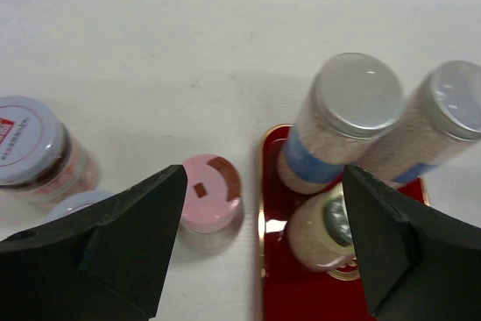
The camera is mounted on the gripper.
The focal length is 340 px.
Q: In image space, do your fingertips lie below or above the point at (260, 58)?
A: Below
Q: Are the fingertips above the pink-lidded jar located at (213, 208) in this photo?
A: Yes
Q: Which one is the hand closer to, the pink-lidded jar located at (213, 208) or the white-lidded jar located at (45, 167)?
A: The pink-lidded jar
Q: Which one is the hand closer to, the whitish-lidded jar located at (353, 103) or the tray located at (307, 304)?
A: The whitish-lidded jar
